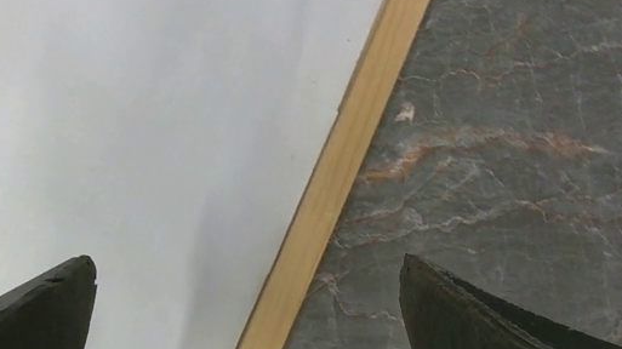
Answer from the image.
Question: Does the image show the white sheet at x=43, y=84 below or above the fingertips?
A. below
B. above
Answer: B

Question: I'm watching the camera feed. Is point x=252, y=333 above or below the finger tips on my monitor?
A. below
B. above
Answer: A

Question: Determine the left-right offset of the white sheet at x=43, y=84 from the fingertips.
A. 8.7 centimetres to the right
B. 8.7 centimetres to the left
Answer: B

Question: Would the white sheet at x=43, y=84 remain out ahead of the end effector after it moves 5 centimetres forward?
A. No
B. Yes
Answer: B

